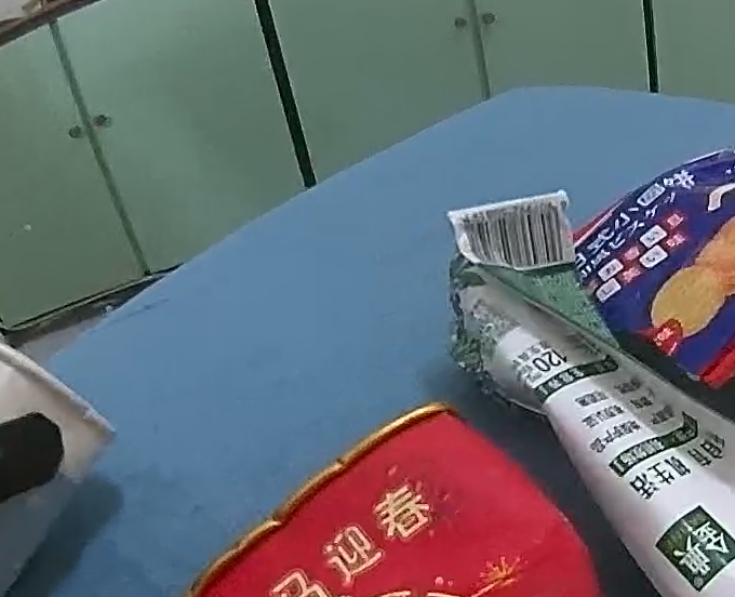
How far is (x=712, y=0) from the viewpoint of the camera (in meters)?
1.394

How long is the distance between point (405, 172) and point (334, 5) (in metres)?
1.127

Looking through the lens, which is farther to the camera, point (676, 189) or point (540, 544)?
point (676, 189)

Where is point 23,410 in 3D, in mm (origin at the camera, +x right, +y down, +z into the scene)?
(-91, 25, 157)

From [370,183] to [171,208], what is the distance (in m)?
1.229

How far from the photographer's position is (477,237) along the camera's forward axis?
0.605 feet

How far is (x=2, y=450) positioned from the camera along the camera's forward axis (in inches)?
5.48

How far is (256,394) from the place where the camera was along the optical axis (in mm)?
230

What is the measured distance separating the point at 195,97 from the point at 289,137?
0.236 meters

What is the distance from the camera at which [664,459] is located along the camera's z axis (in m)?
0.126

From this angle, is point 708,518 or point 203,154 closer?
point 708,518

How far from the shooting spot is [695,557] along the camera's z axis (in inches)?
4.24

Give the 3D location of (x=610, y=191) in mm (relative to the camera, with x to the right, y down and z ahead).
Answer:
(121, -59, 323)

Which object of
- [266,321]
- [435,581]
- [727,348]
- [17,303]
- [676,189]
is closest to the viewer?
[435,581]

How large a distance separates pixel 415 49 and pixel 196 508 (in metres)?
1.411

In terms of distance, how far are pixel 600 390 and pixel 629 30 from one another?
1.577 m

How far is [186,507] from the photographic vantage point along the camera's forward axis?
18.8cm

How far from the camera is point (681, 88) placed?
151.4 centimetres

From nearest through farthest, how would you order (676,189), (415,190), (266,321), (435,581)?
(435,581)
(676,189)
(266,321)
(415,190)

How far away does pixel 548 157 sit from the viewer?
0.385m

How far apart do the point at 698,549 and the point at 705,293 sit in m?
0.078

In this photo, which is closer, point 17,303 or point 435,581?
point 435,581

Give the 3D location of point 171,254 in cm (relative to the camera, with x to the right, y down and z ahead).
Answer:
(-47.7, -12.1, 158.9)
